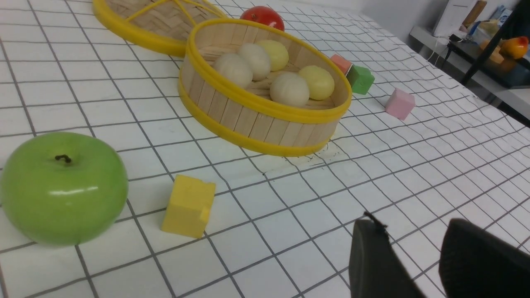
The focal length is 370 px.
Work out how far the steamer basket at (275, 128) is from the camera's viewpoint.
40.8 centimeters
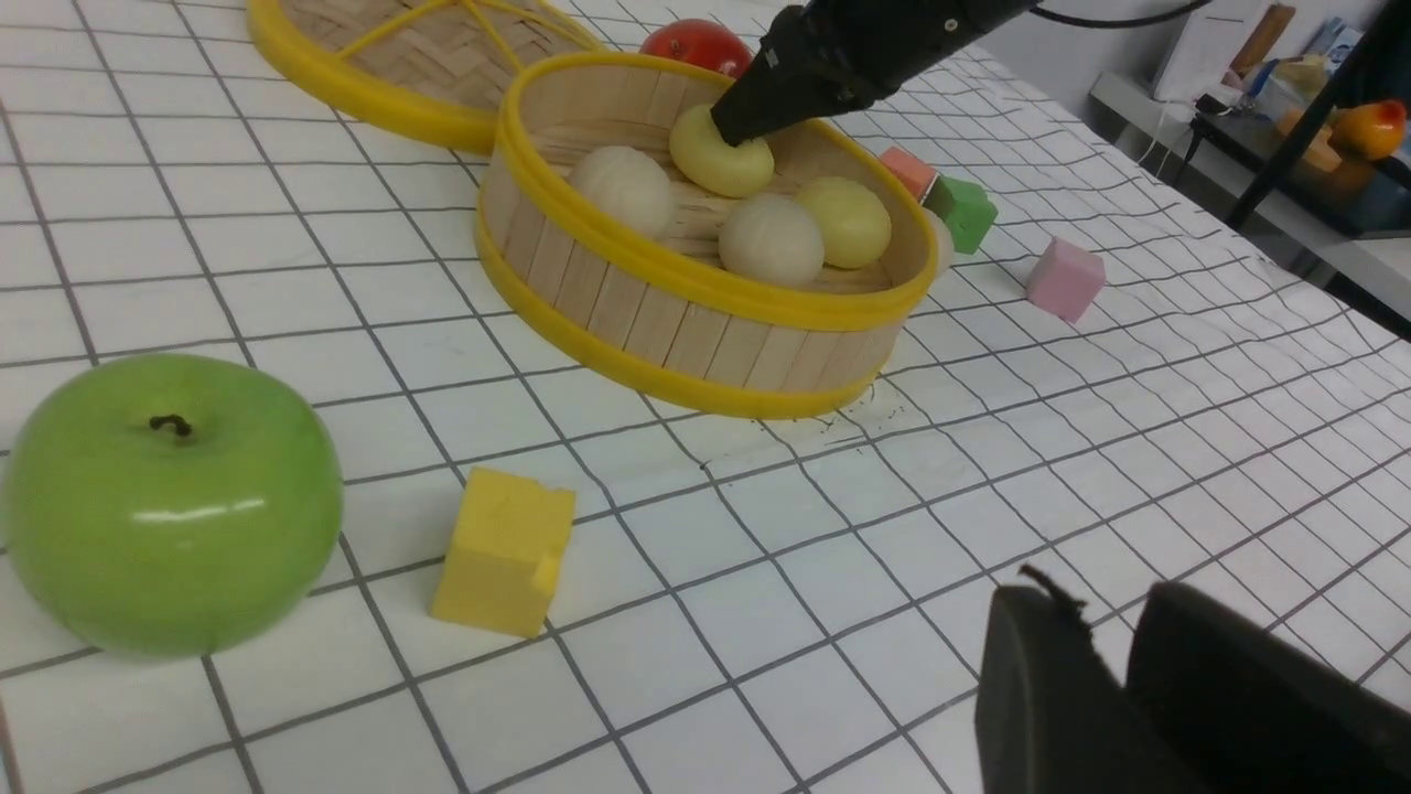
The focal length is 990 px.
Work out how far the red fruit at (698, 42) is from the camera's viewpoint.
56.3 centimeters
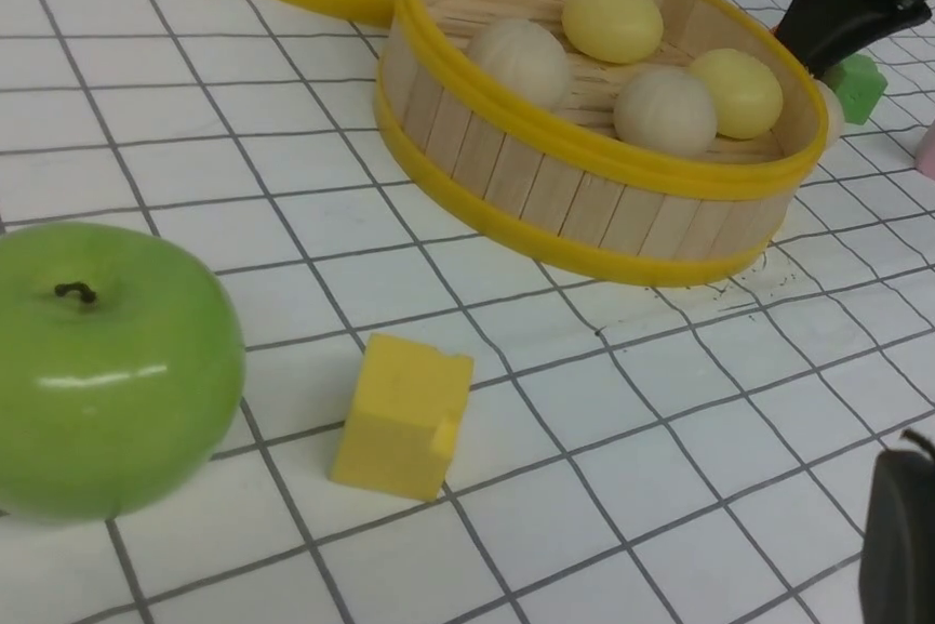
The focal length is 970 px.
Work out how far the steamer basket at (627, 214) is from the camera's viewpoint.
40.9 centimeters
